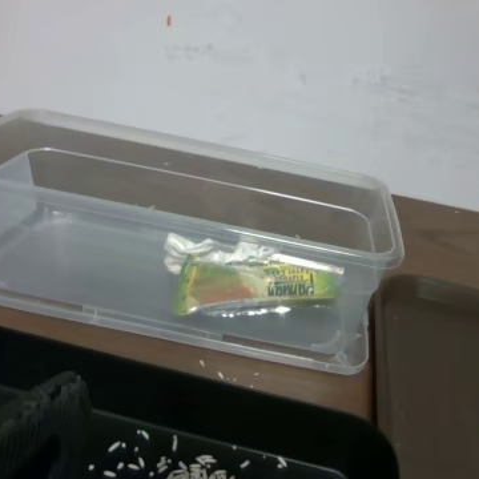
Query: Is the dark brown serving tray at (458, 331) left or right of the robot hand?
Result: right
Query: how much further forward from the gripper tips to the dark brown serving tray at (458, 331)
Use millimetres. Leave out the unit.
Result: 238
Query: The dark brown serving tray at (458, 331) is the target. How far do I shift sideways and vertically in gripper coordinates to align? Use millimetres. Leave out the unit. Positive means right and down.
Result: [151, 169]
